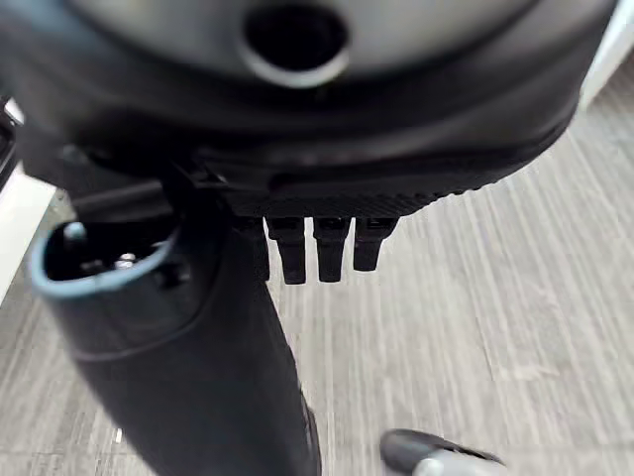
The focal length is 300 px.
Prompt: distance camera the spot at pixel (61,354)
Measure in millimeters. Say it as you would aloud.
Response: seven hundred twelve millimetres

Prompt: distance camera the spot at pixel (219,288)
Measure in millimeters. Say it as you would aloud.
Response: sixty-two millimetres

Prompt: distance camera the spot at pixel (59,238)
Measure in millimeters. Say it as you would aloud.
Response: sixty-two millimetres

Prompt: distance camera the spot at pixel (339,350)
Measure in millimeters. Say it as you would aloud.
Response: six hundred thirty millimetres

